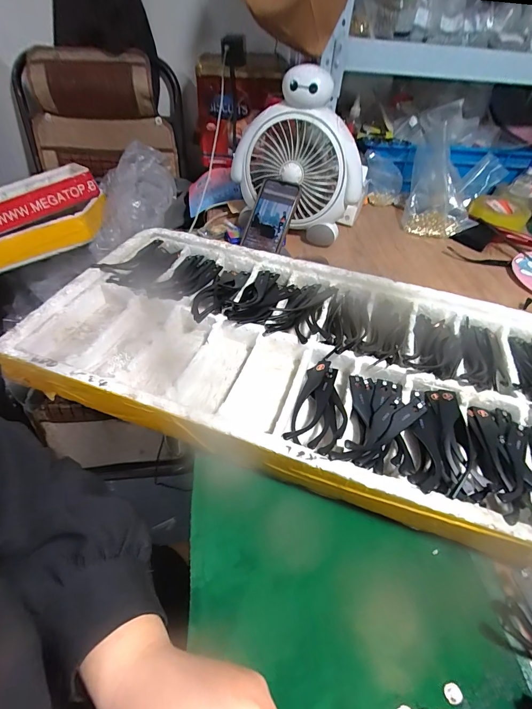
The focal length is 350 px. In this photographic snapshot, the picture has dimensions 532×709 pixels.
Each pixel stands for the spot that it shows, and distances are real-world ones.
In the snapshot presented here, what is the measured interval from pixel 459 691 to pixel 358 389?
28.0 cm

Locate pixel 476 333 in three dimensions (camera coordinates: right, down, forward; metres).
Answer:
(0.322, -0.032, 0.536)

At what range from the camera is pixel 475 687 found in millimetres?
285

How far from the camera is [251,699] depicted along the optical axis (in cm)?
18.5

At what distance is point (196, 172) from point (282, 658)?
124.1 centimetres

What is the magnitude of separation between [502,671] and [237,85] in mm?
1271

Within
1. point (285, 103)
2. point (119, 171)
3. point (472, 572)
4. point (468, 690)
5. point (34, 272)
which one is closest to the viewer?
point (468, 690)

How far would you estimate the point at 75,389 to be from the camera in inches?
15.85

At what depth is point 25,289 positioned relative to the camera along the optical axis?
85.9cm

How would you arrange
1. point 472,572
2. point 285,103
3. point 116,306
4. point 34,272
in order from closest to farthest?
point 472,572
point 116,306
point 285,103
point 34,272

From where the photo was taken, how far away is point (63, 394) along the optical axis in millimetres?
420

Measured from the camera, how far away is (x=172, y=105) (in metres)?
1.23

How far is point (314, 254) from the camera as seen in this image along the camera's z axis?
0.76 metres

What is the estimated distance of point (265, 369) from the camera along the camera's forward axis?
466mm

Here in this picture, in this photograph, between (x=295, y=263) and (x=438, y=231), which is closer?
(x=295, y=263)

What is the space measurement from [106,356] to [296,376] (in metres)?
0.26

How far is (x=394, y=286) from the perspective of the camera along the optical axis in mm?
579

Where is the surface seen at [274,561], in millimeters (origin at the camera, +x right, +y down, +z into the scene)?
(8, 199, 336)

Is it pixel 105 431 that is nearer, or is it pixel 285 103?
pixel 285 103

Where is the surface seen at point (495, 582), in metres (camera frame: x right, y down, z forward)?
(0.217, 0.216, 0.332)

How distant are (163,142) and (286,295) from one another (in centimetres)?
82.4

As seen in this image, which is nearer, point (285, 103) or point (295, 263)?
point (295, 263)

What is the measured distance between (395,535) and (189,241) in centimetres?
54.5
